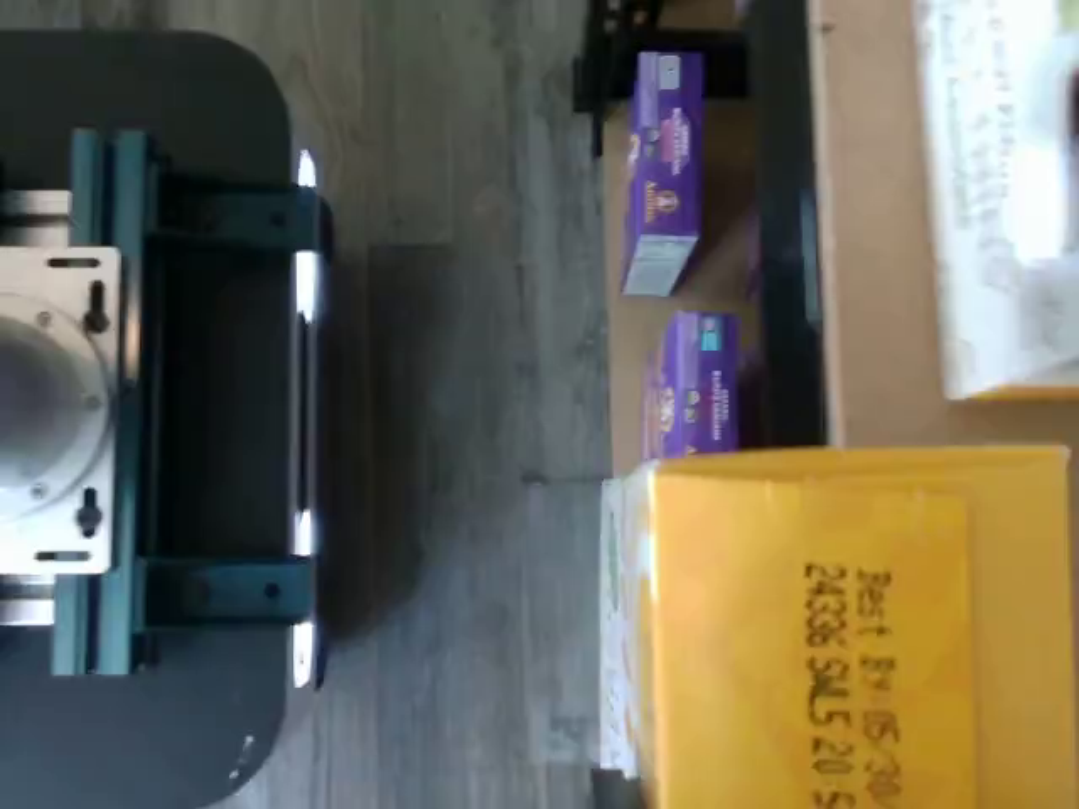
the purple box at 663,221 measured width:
2.3 inches
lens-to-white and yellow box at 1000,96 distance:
9.3 inches
